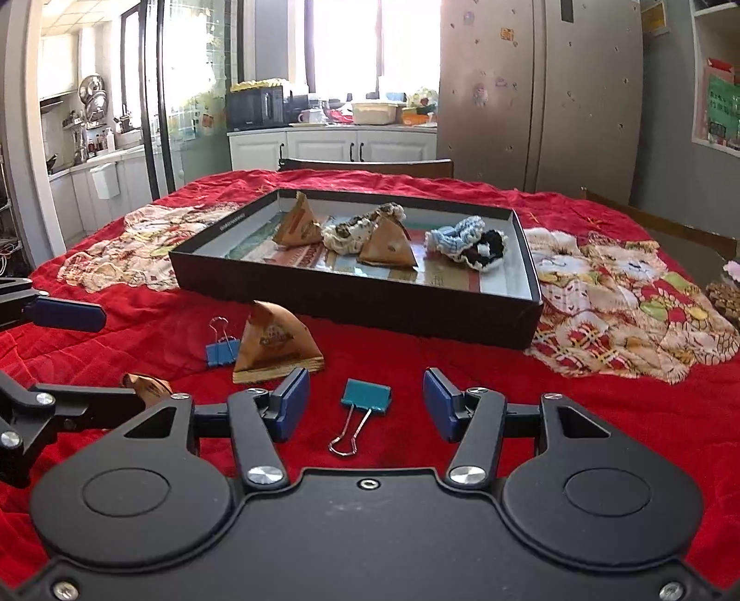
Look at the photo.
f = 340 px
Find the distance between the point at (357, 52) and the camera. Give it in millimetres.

~1934 millimetres

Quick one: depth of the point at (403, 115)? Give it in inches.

~70.4 inches

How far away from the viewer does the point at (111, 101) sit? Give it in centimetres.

~254.8 centimetres

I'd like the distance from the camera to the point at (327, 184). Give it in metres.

~0.602 metres

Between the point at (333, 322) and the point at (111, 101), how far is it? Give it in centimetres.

~419.5 centimetres

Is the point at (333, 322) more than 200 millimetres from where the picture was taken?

Yep

